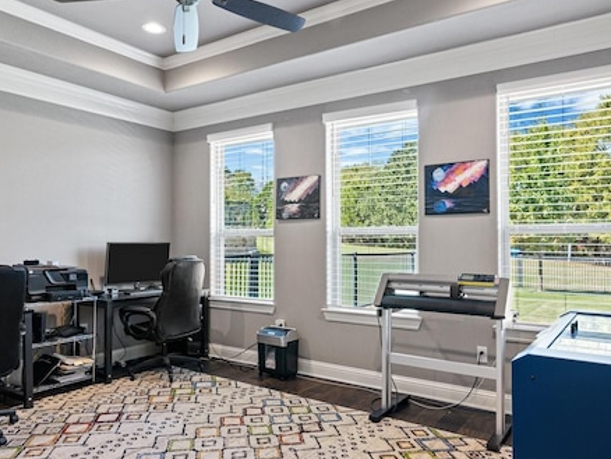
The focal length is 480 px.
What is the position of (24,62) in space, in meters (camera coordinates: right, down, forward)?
(-2.23, -1.33, 3.94)

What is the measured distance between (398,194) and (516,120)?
3.45 ft

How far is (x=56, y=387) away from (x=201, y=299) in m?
1.48

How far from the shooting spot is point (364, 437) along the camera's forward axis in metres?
2.98

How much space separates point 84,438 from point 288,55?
3.09m

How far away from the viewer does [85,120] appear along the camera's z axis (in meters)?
4.71

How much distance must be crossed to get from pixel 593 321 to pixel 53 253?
170 inches

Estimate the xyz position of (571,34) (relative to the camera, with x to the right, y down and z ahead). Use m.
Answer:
(1.76, -1.29, 3.17)

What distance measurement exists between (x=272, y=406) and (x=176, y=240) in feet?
8.61

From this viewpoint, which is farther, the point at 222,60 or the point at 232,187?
the point at 232,187

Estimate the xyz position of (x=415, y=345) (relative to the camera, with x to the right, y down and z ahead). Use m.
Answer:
(0.88, 0.93, 3.80)

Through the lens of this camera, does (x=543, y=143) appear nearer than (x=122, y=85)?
Yes

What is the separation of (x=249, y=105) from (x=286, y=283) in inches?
71.9

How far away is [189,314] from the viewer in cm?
447

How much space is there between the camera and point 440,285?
3.18 meters

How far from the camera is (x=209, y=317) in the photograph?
522 cm

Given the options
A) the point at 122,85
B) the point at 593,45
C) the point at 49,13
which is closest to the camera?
the point at 593,45

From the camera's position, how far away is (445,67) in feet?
12.1

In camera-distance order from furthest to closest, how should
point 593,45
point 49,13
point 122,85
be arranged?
point 122,85 → point 49,13 → point 593,45

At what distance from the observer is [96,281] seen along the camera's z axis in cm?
479

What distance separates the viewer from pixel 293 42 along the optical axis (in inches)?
150

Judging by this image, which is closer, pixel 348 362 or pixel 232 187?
pixel 348 362

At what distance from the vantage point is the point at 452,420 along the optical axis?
325 cm
